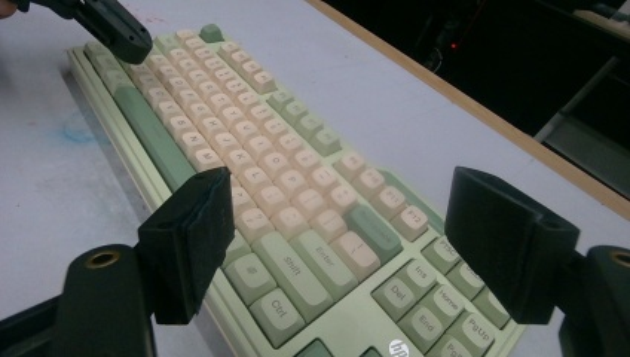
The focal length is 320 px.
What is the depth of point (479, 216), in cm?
8.8
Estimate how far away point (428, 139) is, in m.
0.348
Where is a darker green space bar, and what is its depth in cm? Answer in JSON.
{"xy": [167, 156], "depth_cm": 20.1}
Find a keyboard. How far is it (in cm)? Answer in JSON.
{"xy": [343, 280], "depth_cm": 16.8}
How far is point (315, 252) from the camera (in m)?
0.176
